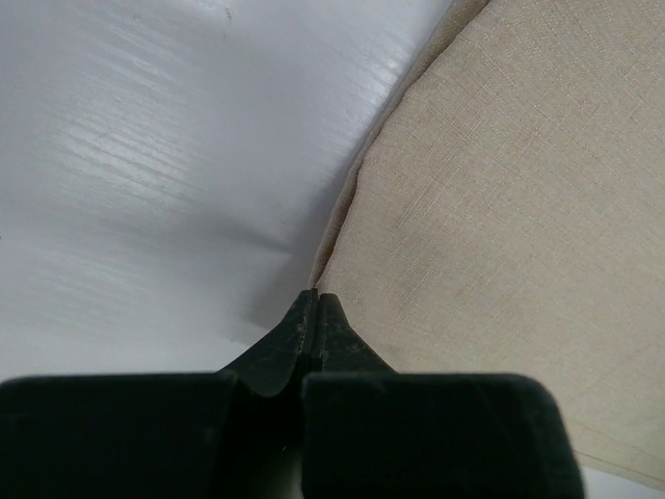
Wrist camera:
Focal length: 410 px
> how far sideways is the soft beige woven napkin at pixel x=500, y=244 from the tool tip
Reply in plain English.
3.2 inches right or so.
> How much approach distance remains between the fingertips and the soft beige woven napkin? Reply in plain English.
About 1.5 inches along the axis.
